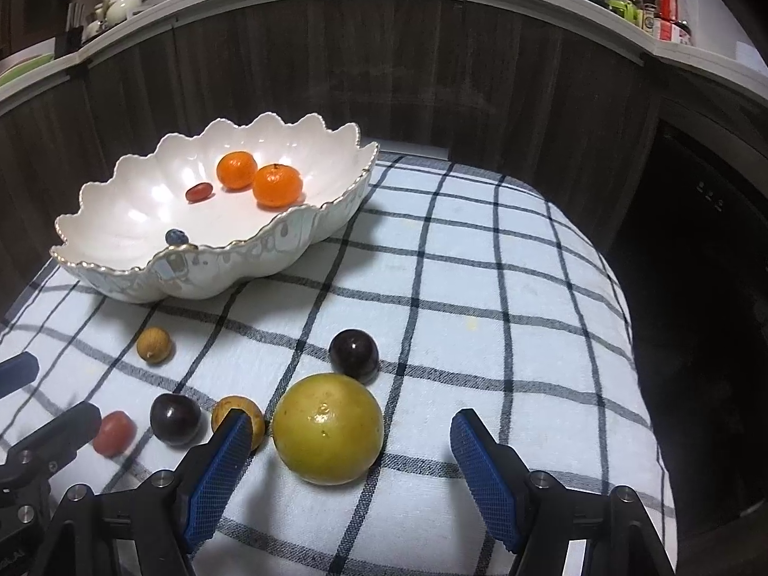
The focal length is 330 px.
If the larger yellow-green fruit seen at x=327, y=421 should be pushed toward the small yellow fruit seen at x=154, y=344, do the fingers go on its right or left side in the camera image?
Answer: right
Suppose the planner flips the frame vertically. Which side, left or right, holds the white scalloped bowl seen at x=113, y=246?
Answer: left
Would you advise leaving a smaller empty area for the larger yellow-green fruit seen at x=327, y=421 than for the small yellow fruit seen at x=154, y=344 on a desk?
Answer: no
Is the arm more likely to bump nearby things while moving the larger yellow-green fruit seen at x=327, y=421 than while moving the small yellow fruit seen at x=154, y=344?
Answer: yes
If the robot grabbed at the view's centre and missed the white scalloped bowl seen at x=113, y=246, which way should the next attempt move, left or right?
Answer: left
